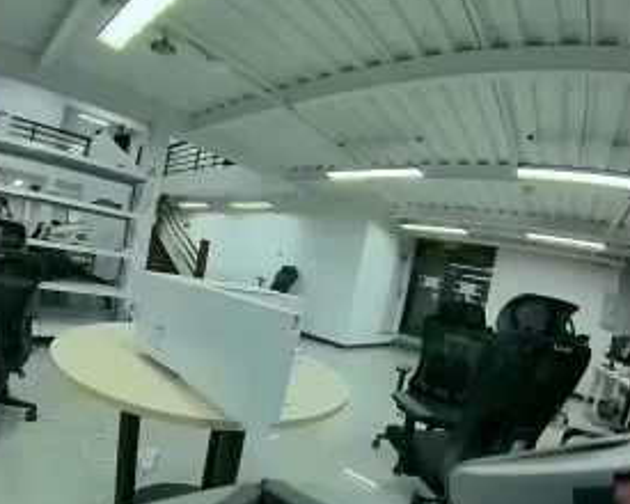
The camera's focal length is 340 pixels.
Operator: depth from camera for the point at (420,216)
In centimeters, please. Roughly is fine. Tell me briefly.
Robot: The point at (420,216) is at a depth of 619 centimeters.
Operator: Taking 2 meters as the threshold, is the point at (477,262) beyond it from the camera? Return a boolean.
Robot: true
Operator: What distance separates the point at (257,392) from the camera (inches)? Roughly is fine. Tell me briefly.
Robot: The point at (257,392) has a depth from the camera of 24 inches.
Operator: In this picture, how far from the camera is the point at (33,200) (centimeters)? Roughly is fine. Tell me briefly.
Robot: From the lens, the point at (33,200) is about 272 centimeters away.
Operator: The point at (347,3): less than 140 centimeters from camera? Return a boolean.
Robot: false
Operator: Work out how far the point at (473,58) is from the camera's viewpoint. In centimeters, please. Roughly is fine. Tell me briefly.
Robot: The range from the camera to the point at (473,58) is 234 centimeters.
